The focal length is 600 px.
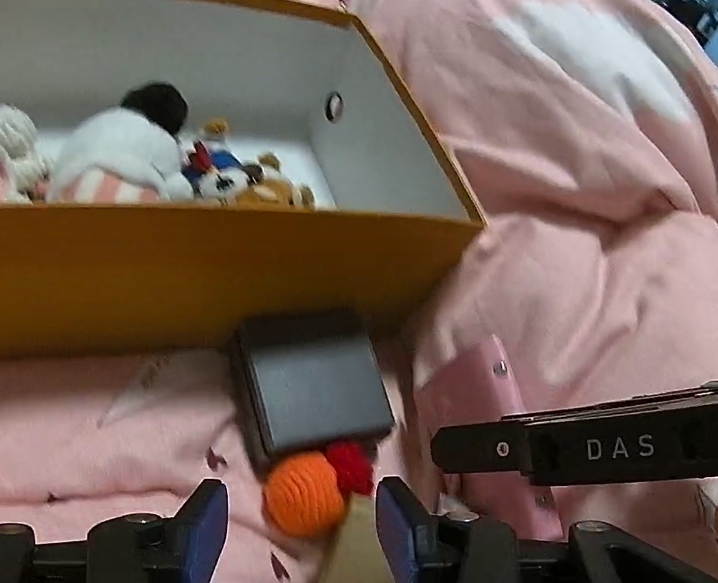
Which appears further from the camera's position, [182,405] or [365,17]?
[365,17]

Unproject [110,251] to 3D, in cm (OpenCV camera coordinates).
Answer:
(-10.4, -1.8, 23.6)

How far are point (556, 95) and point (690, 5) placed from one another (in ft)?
12.906

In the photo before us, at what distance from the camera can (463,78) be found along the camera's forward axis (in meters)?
0.376

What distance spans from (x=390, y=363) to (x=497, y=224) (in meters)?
0.108

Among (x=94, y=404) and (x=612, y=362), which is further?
(x=612, y=362)

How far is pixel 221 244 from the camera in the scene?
259mm

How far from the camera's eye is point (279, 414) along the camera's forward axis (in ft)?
0.953

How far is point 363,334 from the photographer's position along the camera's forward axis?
0.340m

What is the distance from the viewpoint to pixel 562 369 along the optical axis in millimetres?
314

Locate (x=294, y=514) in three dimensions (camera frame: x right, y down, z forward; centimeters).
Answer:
(-3.0, 10.6, 27.1)

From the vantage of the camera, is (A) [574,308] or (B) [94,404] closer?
(B) [94,404]

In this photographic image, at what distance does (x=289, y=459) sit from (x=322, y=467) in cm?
1.8

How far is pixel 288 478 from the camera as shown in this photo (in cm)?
27.9

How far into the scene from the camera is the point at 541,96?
350mm

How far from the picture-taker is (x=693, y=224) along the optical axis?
34.4 centimetres

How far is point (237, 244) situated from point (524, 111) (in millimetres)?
204

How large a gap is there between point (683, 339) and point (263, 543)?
0.815ft

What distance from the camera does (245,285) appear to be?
0.291 m

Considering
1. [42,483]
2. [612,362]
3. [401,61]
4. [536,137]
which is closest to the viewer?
[42,483]

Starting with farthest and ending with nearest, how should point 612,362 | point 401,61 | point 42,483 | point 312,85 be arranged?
point 312,85, point 401,61, point 612,362, point 42,483

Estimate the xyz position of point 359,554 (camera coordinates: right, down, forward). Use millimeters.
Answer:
(1, 118, 252)

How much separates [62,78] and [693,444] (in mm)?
422
